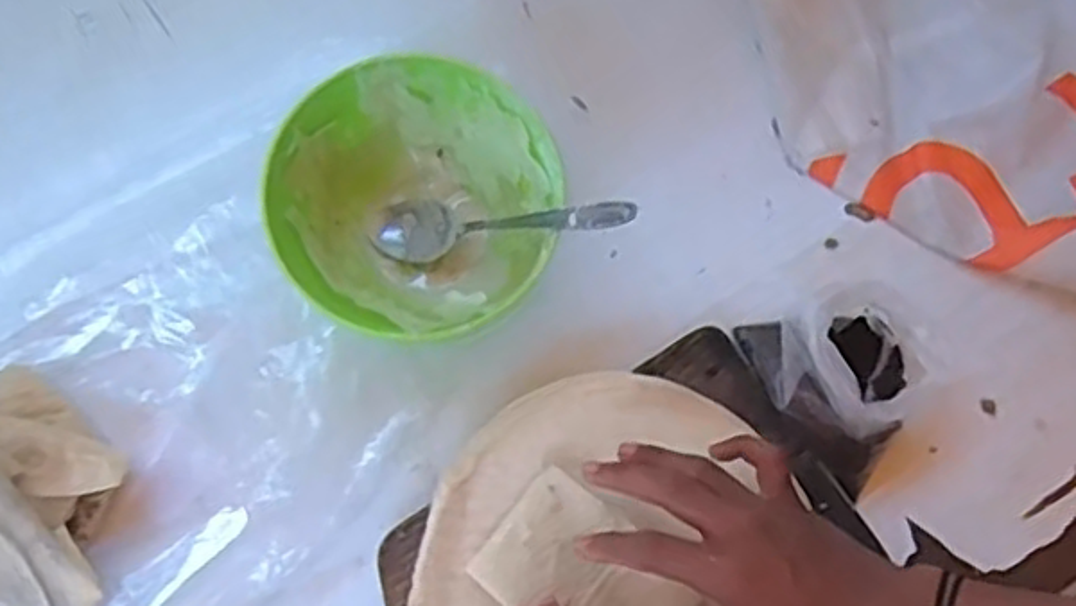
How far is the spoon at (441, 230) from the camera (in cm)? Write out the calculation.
Edge pixels: (382, 221), (631, 221)
Real span across the view ≈ 13.1 cm
Apparent span = 631 − 382 = 249 px
Focal length ≈ 1010 px
Depth = focal length × real span ÷ apparent span = 1010 × 13.1 ÷ 249 = 53.1 cm
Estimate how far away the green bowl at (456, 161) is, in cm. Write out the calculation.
Edge pixels: (261, 196), (566, 196)
Real span across the view ≈ 16.6 cm
Apparent span = 566 − 261 = 305 px
Depth = focal length × real span ÷ apparent span = 1010 × 16.6 ÷ 305 = 55.0 cm
